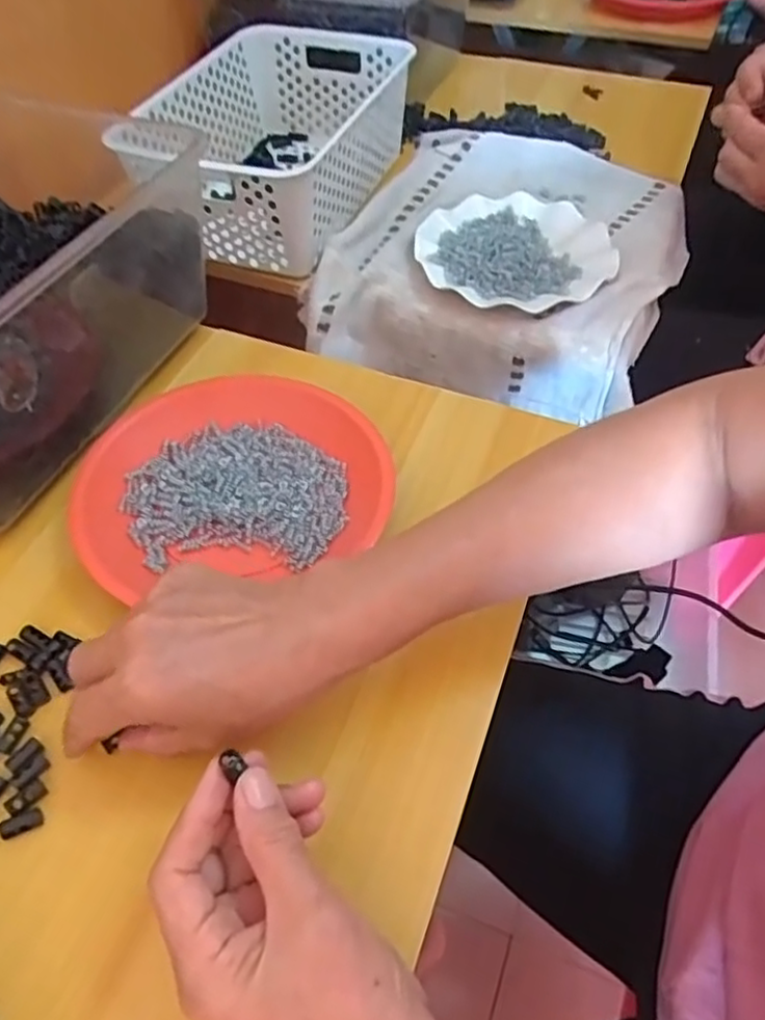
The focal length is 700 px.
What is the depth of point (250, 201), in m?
0.679
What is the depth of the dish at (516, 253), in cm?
66.9
